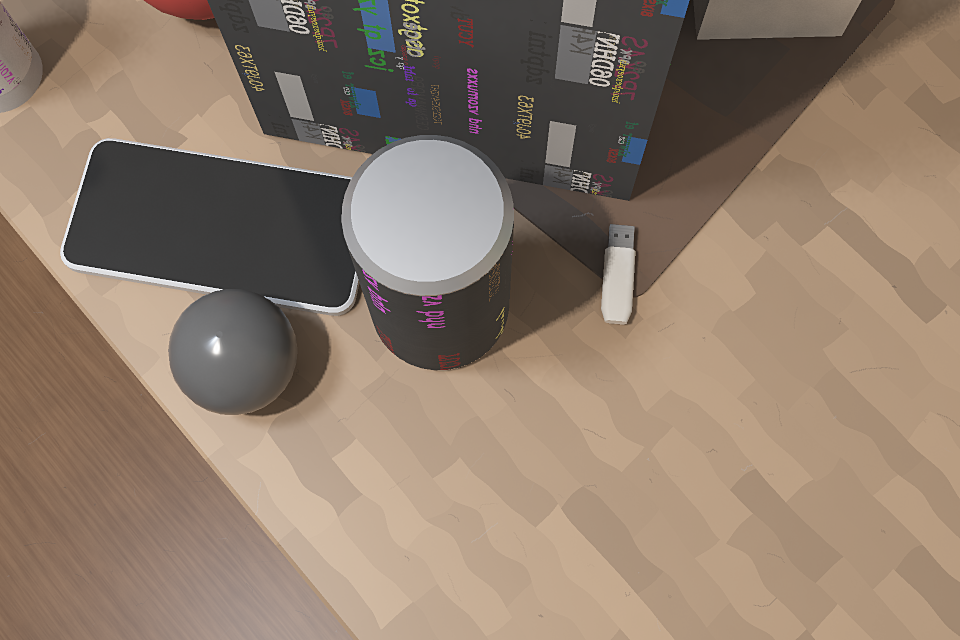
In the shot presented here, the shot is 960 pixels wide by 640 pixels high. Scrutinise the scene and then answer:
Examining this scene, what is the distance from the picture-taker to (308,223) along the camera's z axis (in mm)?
556

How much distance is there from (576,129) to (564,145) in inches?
0.72

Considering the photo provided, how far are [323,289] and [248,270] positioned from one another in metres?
0.038

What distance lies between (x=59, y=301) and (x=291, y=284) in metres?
1.062

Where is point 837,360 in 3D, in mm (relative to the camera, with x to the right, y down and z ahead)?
(169, 19, 543)

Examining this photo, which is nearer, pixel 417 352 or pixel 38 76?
pixel 417 352

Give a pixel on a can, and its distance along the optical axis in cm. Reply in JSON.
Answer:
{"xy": [432, 248], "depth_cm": 43.1}

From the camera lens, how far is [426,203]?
17.16 inches

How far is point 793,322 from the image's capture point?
54.8 centimetres

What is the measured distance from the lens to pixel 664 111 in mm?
578

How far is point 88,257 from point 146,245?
0.028m

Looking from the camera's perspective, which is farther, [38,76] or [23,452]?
[23,452]

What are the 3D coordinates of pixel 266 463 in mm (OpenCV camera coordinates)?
(-99, 66, 531)

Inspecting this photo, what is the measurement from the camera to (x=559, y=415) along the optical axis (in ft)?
1.759

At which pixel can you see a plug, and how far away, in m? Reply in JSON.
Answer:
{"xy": [618, 275], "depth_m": 0.546}

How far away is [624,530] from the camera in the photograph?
521 millimetres

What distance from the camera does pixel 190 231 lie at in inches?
21.86

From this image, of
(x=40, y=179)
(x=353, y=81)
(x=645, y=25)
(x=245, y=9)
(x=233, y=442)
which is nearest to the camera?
(x=645, y=25)

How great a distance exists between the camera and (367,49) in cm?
47.2
